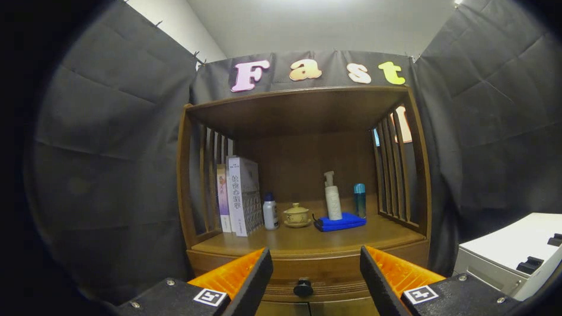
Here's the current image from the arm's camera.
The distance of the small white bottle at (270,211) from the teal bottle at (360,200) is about 28.8 centimetres.
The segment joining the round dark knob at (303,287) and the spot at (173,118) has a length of 123.1 centimetres.
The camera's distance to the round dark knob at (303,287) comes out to 29.1 centimetres.
